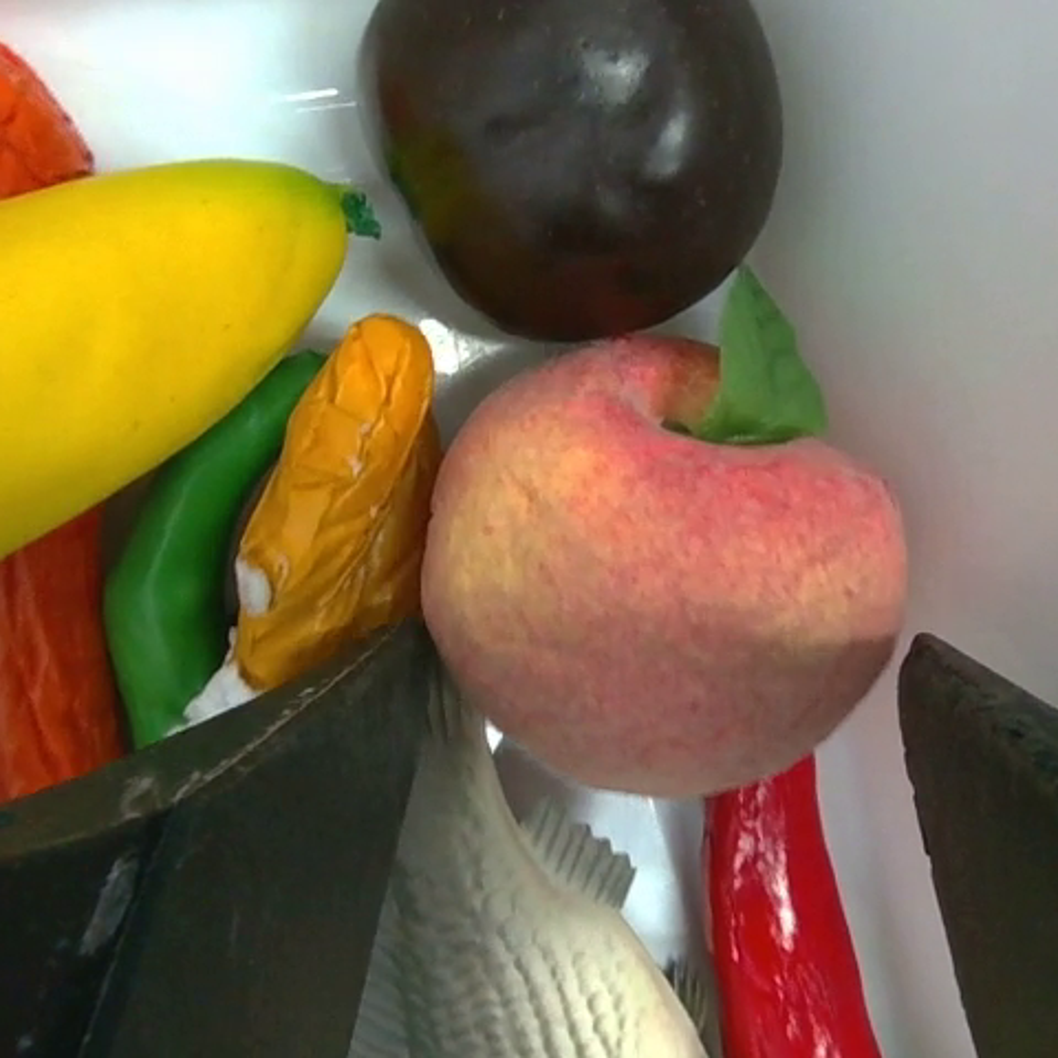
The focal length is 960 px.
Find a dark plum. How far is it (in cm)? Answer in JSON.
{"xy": [567, 142], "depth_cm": 12.2}
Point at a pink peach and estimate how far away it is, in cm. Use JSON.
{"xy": [660, 560], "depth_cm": 11.6}
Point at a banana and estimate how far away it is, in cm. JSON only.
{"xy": [20, 364], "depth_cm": 10.0}
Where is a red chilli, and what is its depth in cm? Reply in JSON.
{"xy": [776, 926], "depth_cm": 18.8}
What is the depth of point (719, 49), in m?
0.123
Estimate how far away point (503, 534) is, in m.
0.121
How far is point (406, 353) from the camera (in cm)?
12.7
